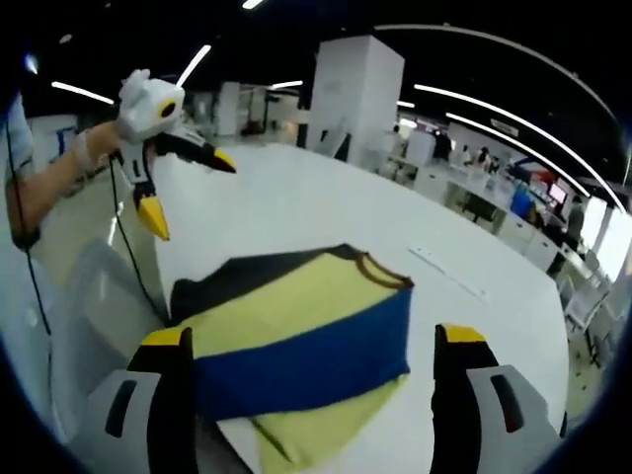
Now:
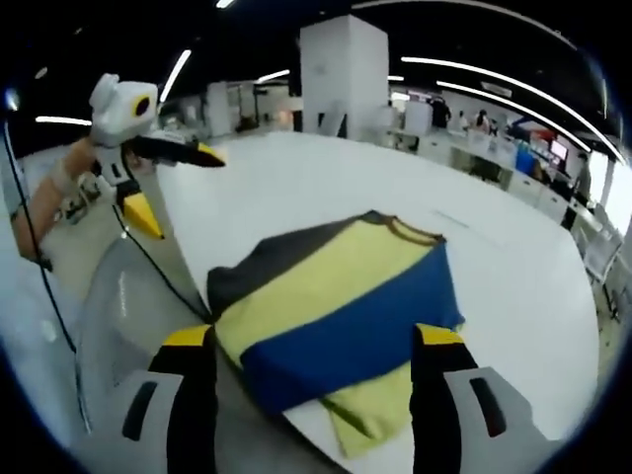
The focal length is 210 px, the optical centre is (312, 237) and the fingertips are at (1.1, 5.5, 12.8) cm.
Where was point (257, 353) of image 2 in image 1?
[201, 368]
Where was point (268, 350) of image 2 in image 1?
[211, 366]
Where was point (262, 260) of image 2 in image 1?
[226, 278]
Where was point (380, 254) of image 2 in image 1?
[341, 290]
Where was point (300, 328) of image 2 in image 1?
[245, 351]
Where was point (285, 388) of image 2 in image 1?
[224, 403]
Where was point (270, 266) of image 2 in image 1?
[232, 286]
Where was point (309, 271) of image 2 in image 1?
[267, 297]
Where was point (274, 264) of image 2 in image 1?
[236, 284]
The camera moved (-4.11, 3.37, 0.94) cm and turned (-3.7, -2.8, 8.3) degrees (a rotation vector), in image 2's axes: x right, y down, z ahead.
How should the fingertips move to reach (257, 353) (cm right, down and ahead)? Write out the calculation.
Same point in image 1: (201, 368)
Lens distortion: too large to triangulate
Estimated depth ≈ 20.8 cm
Right of the camera ≈ -6.3 cm
Down from the camera ≈ 13.3 cm
Offset = (right, down, depth) - fingertips = (-6.3, 13.3, 20.8) - (1.1, 5.5, 12.8) = (-7.4, 7.8, 8.0) cm
Between the fingers? no
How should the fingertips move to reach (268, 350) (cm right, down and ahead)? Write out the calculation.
Same point in image 1: (211, 366)
Lens distortion: too large to triangulate
Estimated depth ≈ 21.2 cm
Right of the camera ≈ -5.1 cm
Down from the camera ≈ 12.9 cm
Offset = (right, down, depth) - fingertips = (-5.1, 12.9, 21.2) - (1.1, 5.5, 12.8) = (-6.2, 7.4, 8.4) cm
Between the fingers? no
